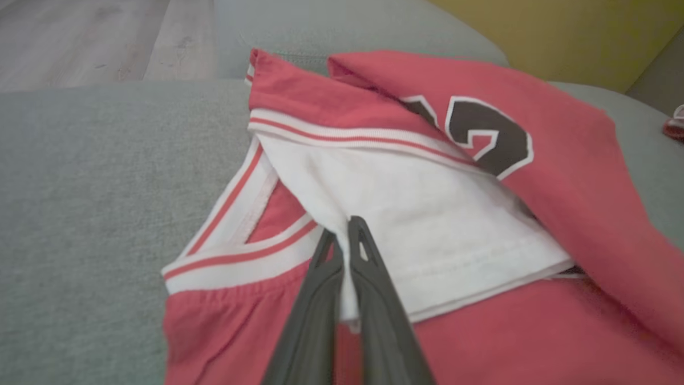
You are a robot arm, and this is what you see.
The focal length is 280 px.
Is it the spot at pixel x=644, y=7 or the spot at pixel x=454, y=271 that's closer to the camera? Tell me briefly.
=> The spot at pixel x=454, y=271, by the look of it.
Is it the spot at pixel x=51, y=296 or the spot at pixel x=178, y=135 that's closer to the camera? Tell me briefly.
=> The spot at pixel x=51, y=296, by the look of it.
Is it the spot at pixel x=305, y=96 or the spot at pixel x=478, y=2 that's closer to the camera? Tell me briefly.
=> The spot at pixel x=305, y=96, by the look of it.
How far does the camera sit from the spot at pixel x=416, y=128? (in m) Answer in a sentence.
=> Its depth is about 0.163 m.
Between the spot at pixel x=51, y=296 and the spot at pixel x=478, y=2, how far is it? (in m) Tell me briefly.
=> Around 0.883 m.
